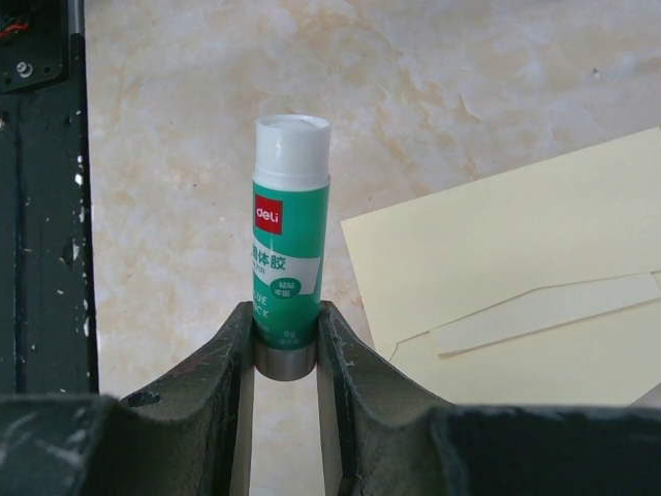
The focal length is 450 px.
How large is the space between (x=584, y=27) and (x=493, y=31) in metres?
0.06

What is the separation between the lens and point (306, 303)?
0.392 ft

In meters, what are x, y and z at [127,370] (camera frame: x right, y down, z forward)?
(-0.154, 0.093, 0.326)

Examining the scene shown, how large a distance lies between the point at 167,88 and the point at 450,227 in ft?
0.85

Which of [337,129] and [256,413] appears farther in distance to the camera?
[337,129]

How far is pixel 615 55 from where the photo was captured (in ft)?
1.07

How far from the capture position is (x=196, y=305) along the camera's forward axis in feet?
1.08

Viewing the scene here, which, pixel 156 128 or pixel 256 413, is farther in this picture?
pixel 156 128

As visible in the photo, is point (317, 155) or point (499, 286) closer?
point (317, 155)

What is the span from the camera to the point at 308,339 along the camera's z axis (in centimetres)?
12.6

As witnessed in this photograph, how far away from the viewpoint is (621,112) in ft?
1.04

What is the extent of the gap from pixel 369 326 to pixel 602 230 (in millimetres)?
164

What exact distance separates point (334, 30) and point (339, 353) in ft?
1.07

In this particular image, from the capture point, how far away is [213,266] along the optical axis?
1.095 ft

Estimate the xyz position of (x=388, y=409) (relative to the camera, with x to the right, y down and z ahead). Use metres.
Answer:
(0.009, 0.025, 0.068)

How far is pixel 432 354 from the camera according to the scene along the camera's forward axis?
0.984 ft

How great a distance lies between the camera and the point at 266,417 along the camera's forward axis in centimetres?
30.6
